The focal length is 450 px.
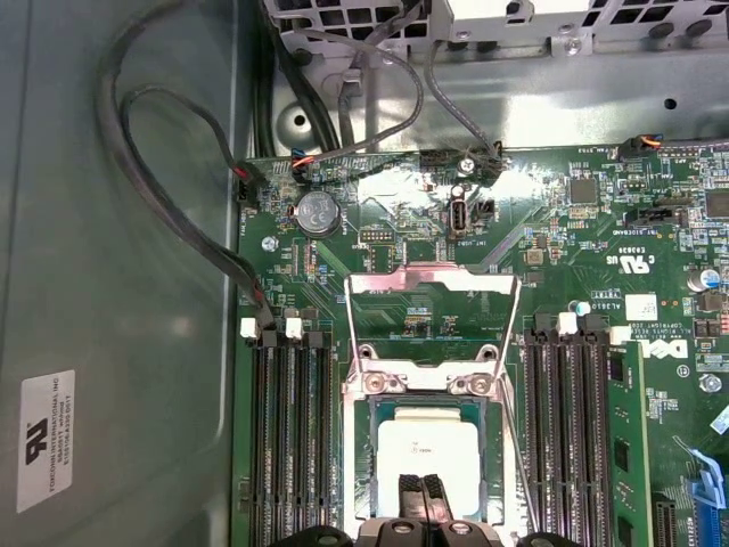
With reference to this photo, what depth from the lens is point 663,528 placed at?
17.9 cm

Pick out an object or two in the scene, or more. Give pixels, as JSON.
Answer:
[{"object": "cpu cover", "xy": [434, 277]}]

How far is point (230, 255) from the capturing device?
16.8cm

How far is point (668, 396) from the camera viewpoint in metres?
0.19

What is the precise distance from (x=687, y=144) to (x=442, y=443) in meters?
0.17

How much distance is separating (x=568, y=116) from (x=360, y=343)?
153mm

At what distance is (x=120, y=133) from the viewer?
0.12 meters

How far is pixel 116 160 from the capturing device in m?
0.13

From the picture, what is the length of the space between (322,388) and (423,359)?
1.87 inches

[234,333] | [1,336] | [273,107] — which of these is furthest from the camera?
[273,107]

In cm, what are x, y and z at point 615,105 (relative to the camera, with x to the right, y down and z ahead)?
(12.5, -8.6, 22.2)

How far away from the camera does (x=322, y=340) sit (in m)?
0.20

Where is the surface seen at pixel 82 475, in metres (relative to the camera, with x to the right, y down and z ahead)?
(-0.076, 0.053, 0.119)

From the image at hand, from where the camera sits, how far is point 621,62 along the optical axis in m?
0.22

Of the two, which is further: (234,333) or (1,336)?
(234,333)

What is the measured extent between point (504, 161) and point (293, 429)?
6.23 inches

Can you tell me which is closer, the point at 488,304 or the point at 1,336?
the point at 1,336

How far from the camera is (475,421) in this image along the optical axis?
0.639 feet
